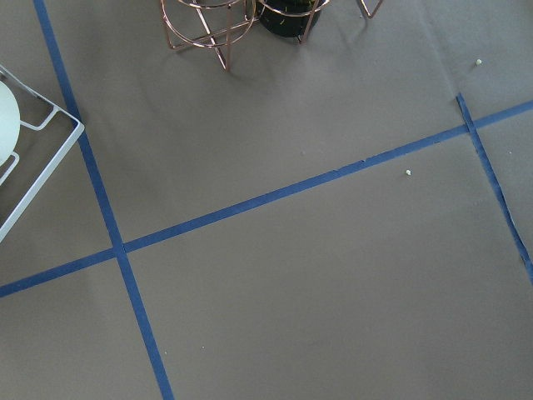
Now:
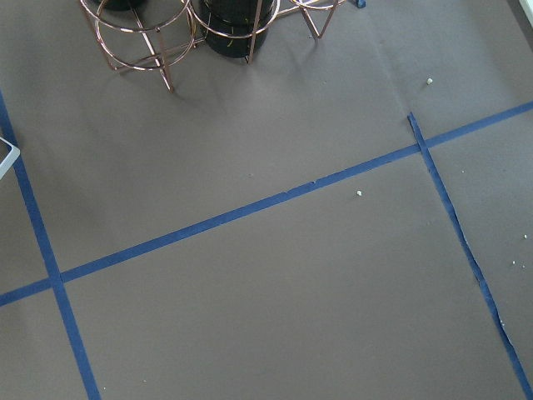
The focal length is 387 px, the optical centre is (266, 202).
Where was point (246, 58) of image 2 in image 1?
[299, 38]
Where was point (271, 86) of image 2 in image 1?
[322, 65]
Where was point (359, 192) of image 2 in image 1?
[408, 172]
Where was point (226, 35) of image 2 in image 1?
[283, 13]
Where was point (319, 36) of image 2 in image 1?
[370, 16]
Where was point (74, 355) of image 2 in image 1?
[137, 321]
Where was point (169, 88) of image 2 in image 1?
[224, 67]
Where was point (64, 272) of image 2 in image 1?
[127, 242]
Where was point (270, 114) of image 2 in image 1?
[321, 93]
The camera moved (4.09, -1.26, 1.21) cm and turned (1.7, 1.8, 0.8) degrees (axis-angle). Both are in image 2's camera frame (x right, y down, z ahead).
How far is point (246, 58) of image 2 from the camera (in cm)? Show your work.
Match in image 1: (299, 38)
Lens distortion: small
With the camera's turn undone = (299, 38) rotated by (-1.7, -1.8, -0.8) degrees = (284, 51)
Parallax in x = 284 - 246 = 38 px
Pixels from centre = 284 - 266 = 18 px
Depth = (focal length * move right - pixels from centre * move ahead) / parallax = (387 * 4.09 - 18 * 1.21) / 38 = (1582.83 - 21.78) / 38 = 1561.05 / 38 = 41.1 cm
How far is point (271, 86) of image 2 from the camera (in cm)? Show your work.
Match in image 1: (322, 65)
Lens distortion: small
With the camera's turn undone = (322, 65) rotated by (-1.7, -1.8, -0.8) degrees = (307, 78)
Parallax in x = 307 - 271 = 36 px
Pixels from centre = 307 - 266 = 41 px
Depth = (focal length * move right - pixels from centre * move ahead) / parallax = (387 * 4.09 - 41 * 1.21) / 36 = (1582.83 - 49.61) / 36 = 1533.22 / 36 = 42.6 cm
